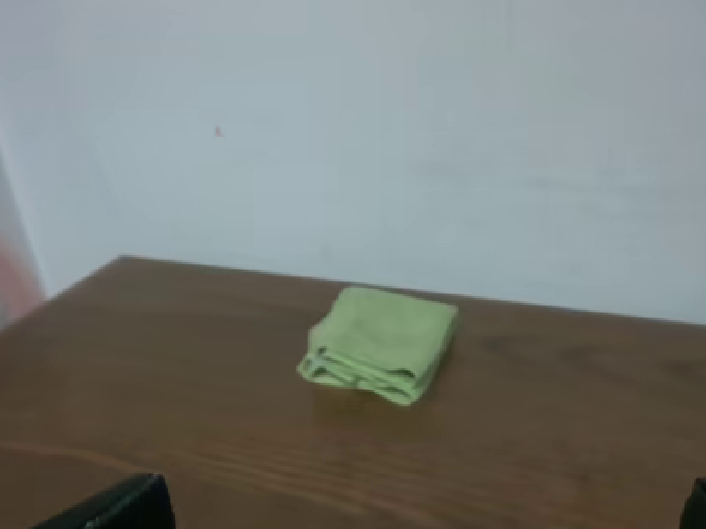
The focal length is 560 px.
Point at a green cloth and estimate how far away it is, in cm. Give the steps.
Position in the image: (377, 343)
Edge pixels: (316, 327), (439, 358)
Size in the image = sqrt((439 - 316)^2 + (358 - 327)^2) = 127 px
Actual size ≈ 12.7 cm
Distance from the camera = focal length * actual size / size in the image = 560 * 12.7 / 127 = 56.0 cm
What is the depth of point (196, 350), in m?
0.579
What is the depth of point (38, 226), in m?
0.839
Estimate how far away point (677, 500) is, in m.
0.423
